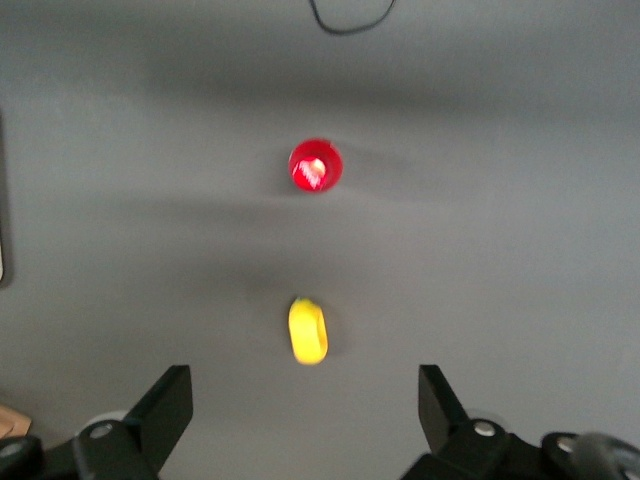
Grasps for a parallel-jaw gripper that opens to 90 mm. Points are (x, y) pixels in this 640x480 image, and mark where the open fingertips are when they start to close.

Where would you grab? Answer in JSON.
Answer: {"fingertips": [[285, 329], [331, 324]]}

